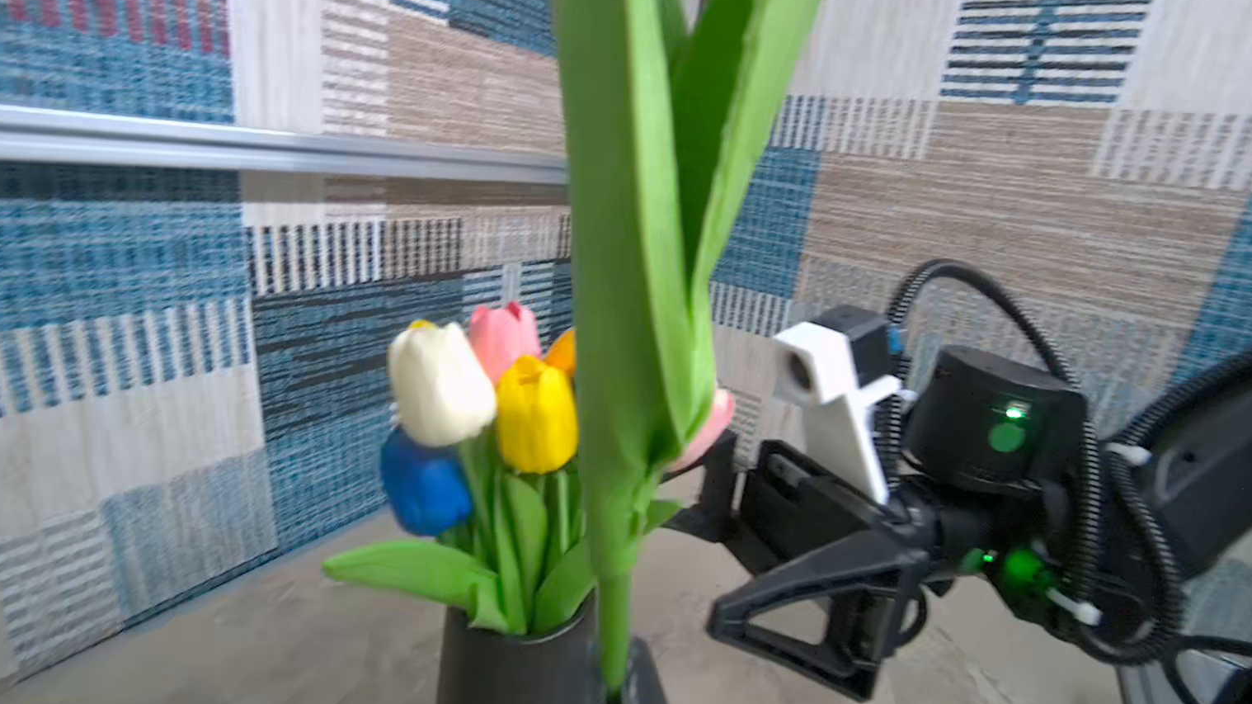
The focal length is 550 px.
> Is the white tulip near (441,385) small enough across to fit a 60mm opening? Answer yes or no.
yes
> Give me the depth of the yellow tulip near (534,385). Report lengths in millimetres. No need to be exact. Just the number.
211
> Seen from the camera, which is farther off, the vase near (518,688) or the white tulip near (441,385)?
vase
